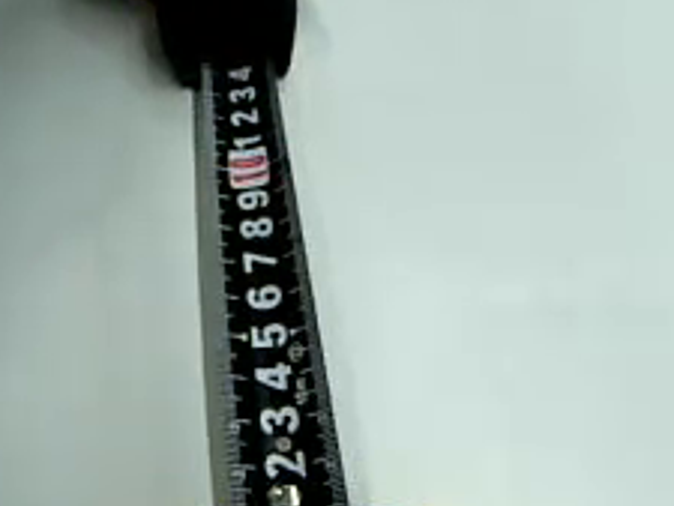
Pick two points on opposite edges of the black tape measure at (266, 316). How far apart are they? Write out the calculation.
Real size ≈ 2.6 cm
Opposite edges: (207, 327), (313, 309)
Size in the image = sqrt((313 - 207)^2 + (327 - 309)^2) = 108 px
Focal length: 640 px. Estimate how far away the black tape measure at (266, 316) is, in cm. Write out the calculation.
Depth = focal length * real size / size in the image = 640 * 2.6 / 108 = 15.4 cm
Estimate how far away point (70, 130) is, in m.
0.198
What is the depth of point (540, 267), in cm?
16.4
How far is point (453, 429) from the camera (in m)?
0.140
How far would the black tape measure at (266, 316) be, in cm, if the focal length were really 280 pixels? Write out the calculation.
Depth = focal length * real size / size in the image = 280 * 2.6 / 108 = 6.7 cm
